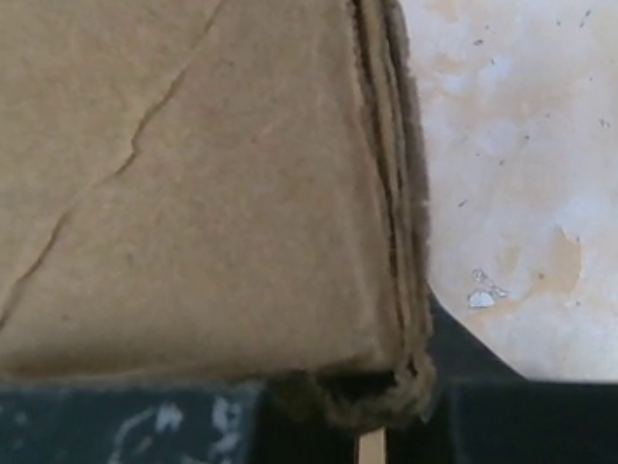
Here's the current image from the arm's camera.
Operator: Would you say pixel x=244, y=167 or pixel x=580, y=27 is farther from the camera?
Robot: pixel x=580, y=27
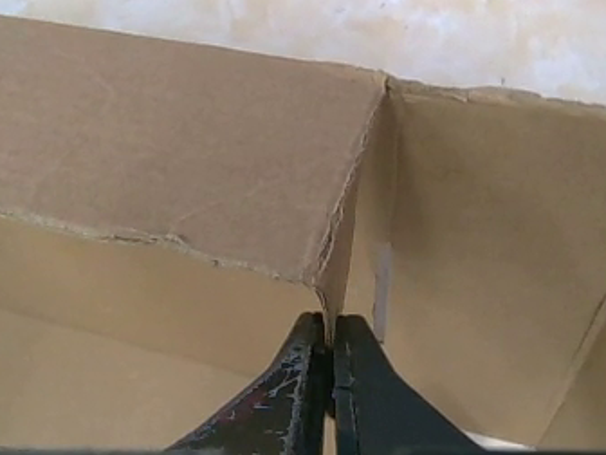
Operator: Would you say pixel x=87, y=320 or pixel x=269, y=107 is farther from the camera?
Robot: pixel x=87, y=320
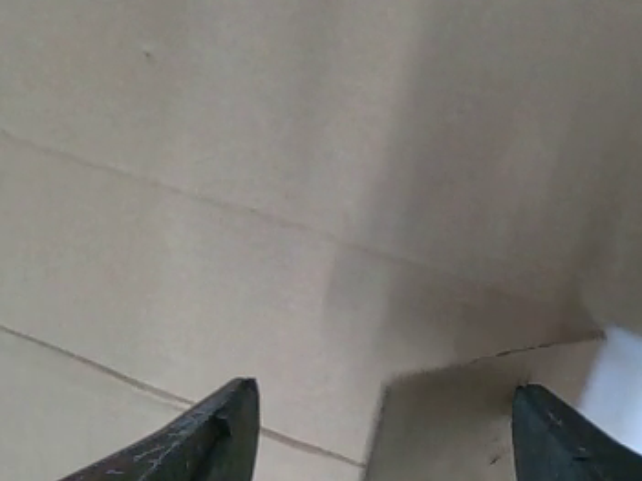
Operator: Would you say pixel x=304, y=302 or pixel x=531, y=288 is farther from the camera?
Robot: pixel x=304, y=302
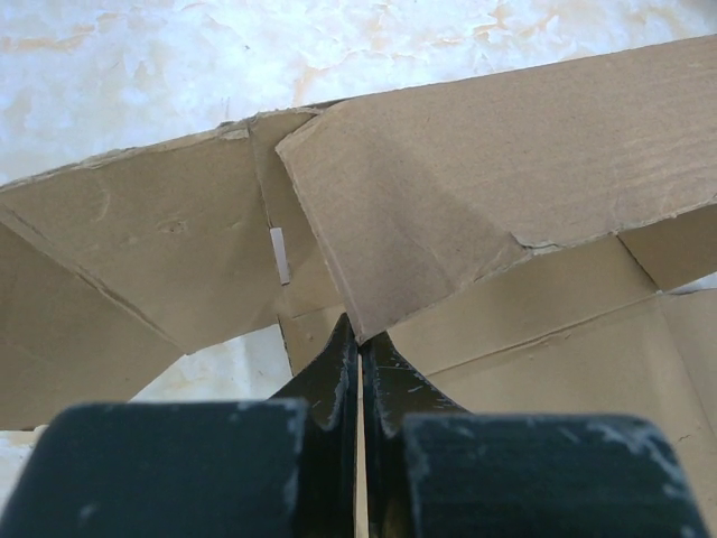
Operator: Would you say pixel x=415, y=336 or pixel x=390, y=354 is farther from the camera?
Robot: pixel x=415, y=336
